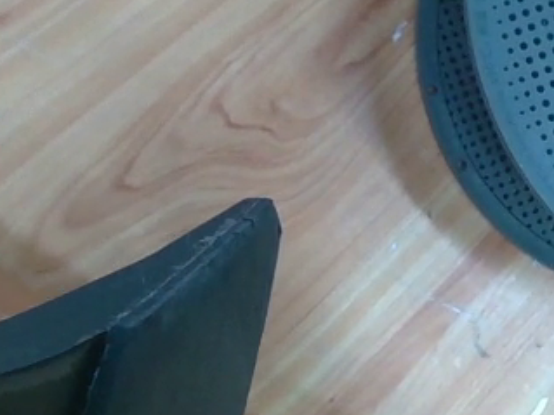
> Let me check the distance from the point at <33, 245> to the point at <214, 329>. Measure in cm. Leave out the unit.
16.2
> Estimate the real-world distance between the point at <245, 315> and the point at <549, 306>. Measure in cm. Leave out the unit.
17.6
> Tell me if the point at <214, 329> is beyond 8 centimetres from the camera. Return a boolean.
True
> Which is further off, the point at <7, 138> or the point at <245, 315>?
point at <7, 138>
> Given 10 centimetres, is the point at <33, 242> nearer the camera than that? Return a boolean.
False
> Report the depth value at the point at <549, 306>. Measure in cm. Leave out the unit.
27.8
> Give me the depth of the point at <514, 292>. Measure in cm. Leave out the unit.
27.7
